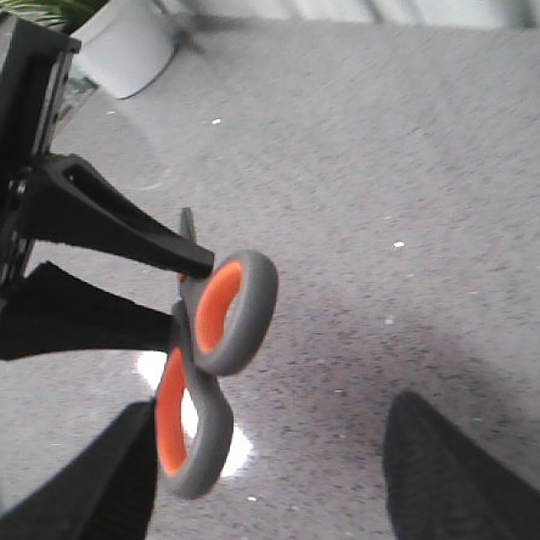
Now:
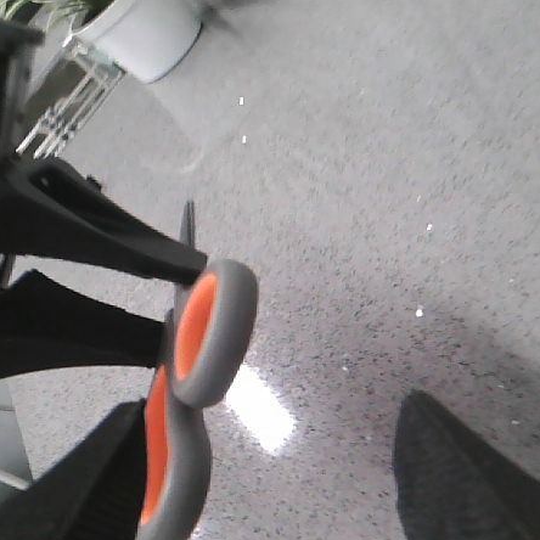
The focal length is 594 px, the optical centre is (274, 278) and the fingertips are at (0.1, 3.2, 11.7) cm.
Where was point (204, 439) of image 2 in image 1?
[225, 405]
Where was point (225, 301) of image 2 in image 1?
[253, 284]
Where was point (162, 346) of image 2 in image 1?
[172, 332]
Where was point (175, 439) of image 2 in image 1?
[201, 404]
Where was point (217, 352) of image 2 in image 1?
[246, 327]
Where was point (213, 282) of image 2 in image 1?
[236, 269]
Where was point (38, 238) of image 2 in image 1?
[70, 228]
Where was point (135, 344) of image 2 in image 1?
[145, 332]
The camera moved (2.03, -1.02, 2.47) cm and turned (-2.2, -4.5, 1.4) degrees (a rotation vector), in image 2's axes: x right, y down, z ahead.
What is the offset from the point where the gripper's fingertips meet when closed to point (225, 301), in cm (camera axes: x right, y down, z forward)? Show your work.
Match in image 1: (253, 284)
Lens distortion: small
With the camera's turn undone = (253, 284) rotated by (2.2, 4.5, -1.4) degrees = (300, 261)
Parallax in x = 300 − 225 = 75 px
Pixels from centre = 300 − 274 = 26 px
Depth = (focal length × move right − pixels from centre × move ahead) / parallax = (594 × 2.03 − 26 × 2.47) / 75 = (1205.82 − 64.22) / 75 = 1141.6 / 75 = 15.2 cm
Right of the camera = (x − centre x) × depth / focal length = (225 − 274) × 15.2 / 594 = -1.3 cm
Down from the camera = (y − centre y) × depth / focal length = (301 − 278) × 15.2 / 594 = 0.6 cm
Offset = (right, down, depth) − fingertips = (-1.3, 0.6, 15.2) − (0.1, 3.2, 11.7) = (-1.4, -2.6, 3.5) cm
Between the fingers? no
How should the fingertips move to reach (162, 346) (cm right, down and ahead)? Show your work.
Match in image 1: (172, 332)
Lens distortion: small
With the camera's turn undone = (172, 332) rotated by (2.2, 4.5, -1.4) degrees = (221, 311)
Parallax in x = 221 − 162 = 59 px
Pixels from centre = 221 − 274 = -53 px
Depth = (focal length × move right − pixels from centre × move ahead) / parallax = (594 × 2.03 − (-53) × 2.47) / 59 = (1205.82 − (-130.91)) / 59 = 1336.73 / 59 = 22.7 cm
Right of the camera = (x − centre x) × depth / focal length = (162 − 274) × 22.7 / 594 = -4.3 cm
Down from the camera = (y − centre y) × depth / focal length = (346 − 278) × 22.7 / 594 = 2.6 cm
Offset = (right, down, depth) − fingertips = (-4.3, 2.6, 22.7) − (0.1, 3.2, 11.7) = (-4.4, -0.6, 11.0) cm
Between the fingers? no
